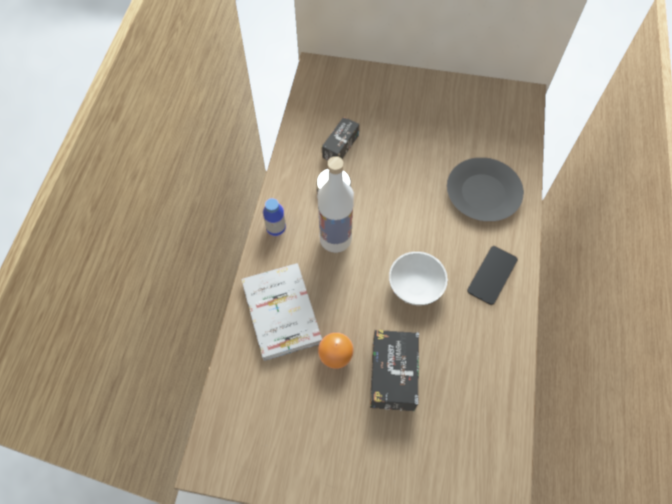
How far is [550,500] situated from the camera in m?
1.545

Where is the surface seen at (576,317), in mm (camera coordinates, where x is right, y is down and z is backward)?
(624, 170, -1580)

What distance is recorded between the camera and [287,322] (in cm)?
131.4

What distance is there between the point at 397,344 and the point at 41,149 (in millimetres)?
1897

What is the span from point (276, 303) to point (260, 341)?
0.093 m

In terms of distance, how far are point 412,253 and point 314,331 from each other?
283 millimetres

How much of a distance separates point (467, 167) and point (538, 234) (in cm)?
23.9

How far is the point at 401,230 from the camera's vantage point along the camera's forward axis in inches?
57.04

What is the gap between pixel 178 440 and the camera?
176.5cm

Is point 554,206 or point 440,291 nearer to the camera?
point 440,291

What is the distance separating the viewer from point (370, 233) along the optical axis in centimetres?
144.5

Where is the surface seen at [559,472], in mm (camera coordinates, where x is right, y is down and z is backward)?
(556, 548, -1513)

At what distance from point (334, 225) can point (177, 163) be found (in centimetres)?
40.3

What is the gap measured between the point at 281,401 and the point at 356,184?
565 mm

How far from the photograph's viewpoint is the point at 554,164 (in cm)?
241.6

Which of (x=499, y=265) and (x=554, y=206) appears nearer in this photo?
(x=499, y=265)

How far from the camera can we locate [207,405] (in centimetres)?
125.6

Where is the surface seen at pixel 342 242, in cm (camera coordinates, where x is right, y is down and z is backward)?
(1.5, -2.2, -138.5)

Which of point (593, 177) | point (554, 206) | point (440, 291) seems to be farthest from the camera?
point (554, 206)

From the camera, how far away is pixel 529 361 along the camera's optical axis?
129.9 centimetres

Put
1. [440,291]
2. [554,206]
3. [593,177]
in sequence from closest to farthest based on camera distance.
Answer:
1. [440,291]
2. [593,177]
3. [554,206]

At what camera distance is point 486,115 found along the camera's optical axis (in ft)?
5.285
